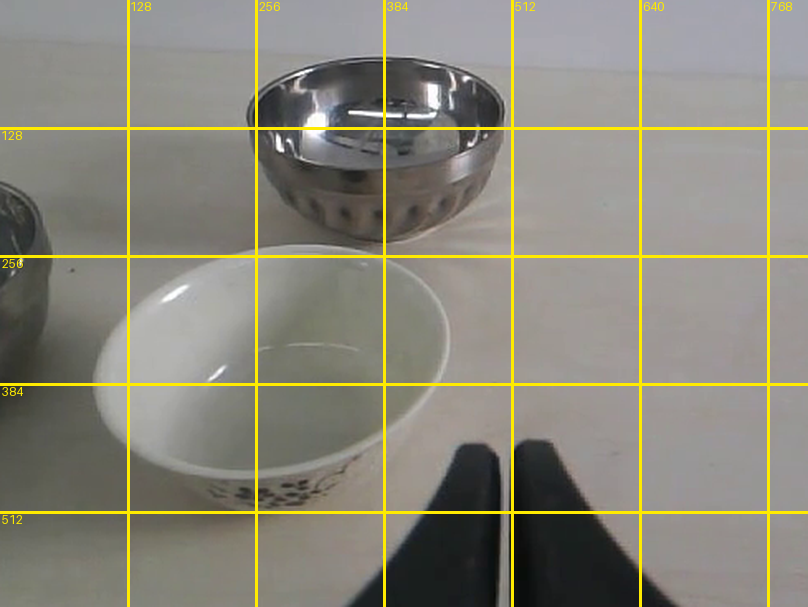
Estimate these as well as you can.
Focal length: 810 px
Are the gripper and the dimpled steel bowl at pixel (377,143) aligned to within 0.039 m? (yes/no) No
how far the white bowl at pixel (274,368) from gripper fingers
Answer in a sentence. The fingertips are 0.269 m from the white bowl at pixel (274,368).
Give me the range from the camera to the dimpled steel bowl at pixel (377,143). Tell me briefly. Estimated at 0.477 m.
